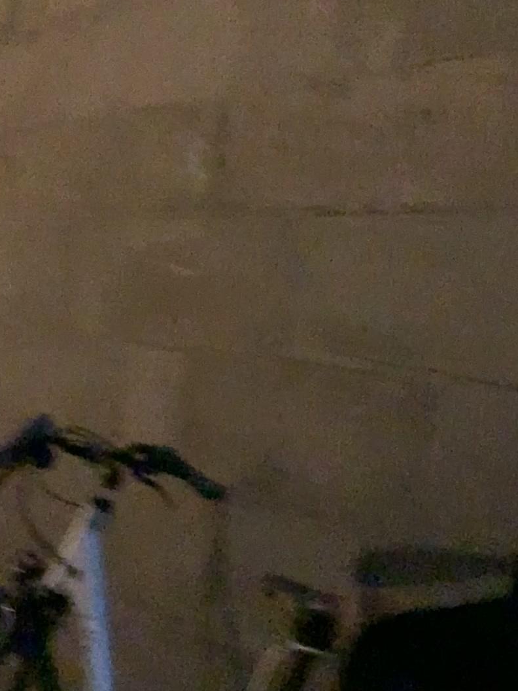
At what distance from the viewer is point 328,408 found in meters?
1.99

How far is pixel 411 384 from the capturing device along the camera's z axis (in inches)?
73.2

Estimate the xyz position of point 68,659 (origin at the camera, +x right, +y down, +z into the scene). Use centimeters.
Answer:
(-46, 75, 250)

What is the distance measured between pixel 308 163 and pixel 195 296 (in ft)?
1.37

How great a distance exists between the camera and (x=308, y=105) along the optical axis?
2117mm

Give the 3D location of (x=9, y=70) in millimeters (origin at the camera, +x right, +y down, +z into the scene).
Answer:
(-734, -810, 3041)

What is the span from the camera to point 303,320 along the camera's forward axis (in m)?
2.07

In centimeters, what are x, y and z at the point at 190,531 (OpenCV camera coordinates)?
(-15, 40, 227)

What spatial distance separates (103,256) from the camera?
260cm

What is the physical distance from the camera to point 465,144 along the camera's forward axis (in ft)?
5.98

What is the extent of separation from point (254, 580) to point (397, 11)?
113cm

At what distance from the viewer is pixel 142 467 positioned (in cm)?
220

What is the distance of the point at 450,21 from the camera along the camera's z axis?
6.14ft

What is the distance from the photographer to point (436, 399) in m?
1.82
